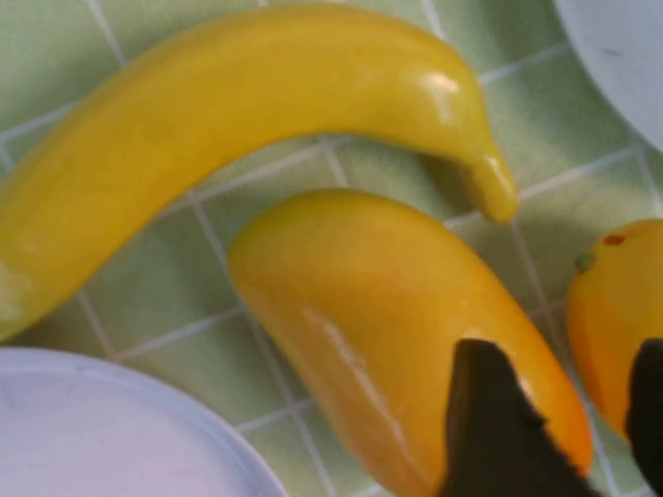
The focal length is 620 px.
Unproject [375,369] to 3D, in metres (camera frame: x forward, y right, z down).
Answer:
(0.169, 0.013, 0.030)

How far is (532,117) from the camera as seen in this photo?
0.685ft

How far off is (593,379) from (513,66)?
104mm

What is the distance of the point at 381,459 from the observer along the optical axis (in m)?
0.18

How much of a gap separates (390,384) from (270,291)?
1.64 inches

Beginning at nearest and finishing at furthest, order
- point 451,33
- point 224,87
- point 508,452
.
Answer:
point 508,452 < point 224,87 < point 451,33

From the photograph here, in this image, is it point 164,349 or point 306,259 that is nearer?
point 306,259

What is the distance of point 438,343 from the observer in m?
0.17

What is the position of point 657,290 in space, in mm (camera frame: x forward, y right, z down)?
(178, 93, 9)

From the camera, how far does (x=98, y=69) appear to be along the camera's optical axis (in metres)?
0.20

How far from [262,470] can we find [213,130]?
0.12 meters

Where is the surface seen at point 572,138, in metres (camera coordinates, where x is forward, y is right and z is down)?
(0.211, 0.082, -0.040)

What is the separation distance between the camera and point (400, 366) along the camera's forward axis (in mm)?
168

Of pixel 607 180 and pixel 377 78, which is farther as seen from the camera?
pixel 607 180

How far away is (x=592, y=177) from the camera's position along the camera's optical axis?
21.3 cm

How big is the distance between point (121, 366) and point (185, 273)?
4.0 centimetres

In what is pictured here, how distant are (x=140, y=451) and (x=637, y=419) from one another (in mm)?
169

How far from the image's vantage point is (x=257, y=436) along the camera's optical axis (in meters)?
0.22

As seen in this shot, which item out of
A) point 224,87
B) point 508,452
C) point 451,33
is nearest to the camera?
point 508,452

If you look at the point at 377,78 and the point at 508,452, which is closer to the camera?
the point at 508,452

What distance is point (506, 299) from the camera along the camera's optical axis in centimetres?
18.2

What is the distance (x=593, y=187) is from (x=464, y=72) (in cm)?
6.9

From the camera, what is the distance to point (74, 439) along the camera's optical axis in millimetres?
218
